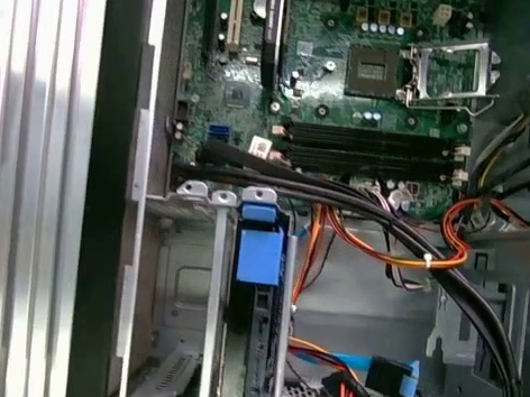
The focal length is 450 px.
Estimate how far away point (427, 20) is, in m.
0.37
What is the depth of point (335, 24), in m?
0.37
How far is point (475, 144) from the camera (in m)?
0.38
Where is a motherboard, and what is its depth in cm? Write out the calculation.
Pixel: (309, 76)
Edge pixels: (181, 65), (470, 102)
Size in pixels = sqrt((470 - 181)**2 + (102 - 65)**2) = 291 px
Physical size ~ 23.8 cm
Depth = focal length * physical size / size in pixels = 450 * 23.8 / 291 = 36.8 cm
